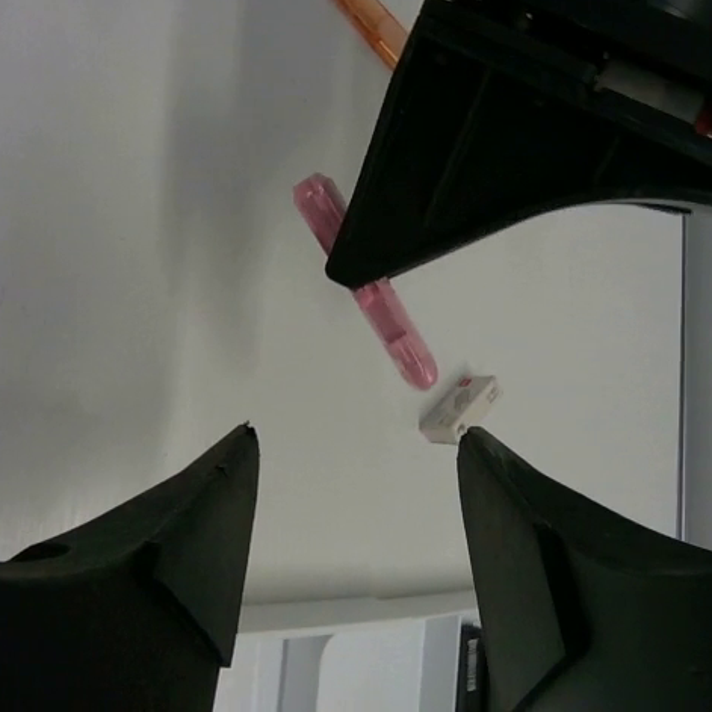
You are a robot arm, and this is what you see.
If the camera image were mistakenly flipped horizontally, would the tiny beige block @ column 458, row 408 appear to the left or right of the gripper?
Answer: left
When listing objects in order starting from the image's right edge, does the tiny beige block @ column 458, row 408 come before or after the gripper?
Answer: before
